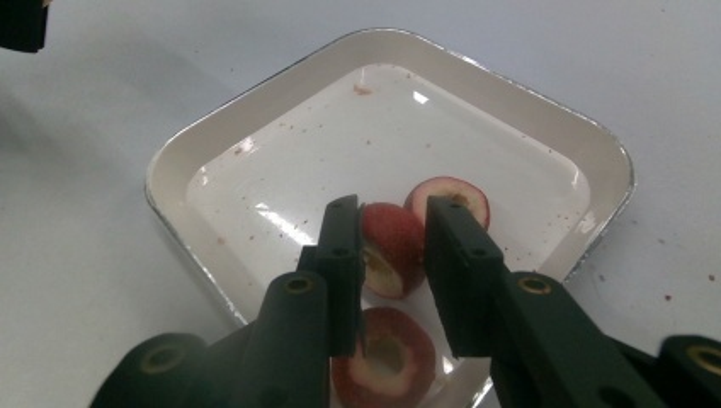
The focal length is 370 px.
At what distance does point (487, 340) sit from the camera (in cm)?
7.2

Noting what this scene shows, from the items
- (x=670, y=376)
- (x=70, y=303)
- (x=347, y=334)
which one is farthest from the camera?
(x=70, y=303)

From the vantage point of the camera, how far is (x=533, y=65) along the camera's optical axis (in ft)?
0.661

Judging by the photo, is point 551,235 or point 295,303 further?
point 551,235

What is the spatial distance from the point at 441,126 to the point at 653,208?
0.092 metres

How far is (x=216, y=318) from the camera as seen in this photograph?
13.0 cm

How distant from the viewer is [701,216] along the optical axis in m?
0.142

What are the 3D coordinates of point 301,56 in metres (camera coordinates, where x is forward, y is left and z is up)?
(0.218, 0.034, 0.086)

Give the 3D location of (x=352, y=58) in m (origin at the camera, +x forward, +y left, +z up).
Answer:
(0.200, 0.004, 0.078)

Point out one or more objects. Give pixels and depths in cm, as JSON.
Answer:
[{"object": "red apple slice", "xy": [386, 247], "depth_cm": 10.0}]

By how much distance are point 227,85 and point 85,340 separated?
140 millimetres

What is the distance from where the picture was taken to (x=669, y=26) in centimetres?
21.4

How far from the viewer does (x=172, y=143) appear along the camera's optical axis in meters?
0.156

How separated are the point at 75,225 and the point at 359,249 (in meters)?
0.143

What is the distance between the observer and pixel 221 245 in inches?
5.66

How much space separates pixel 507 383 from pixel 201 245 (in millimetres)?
120

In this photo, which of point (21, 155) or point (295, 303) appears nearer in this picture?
point (295, 303)

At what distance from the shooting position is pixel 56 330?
0.428 ft
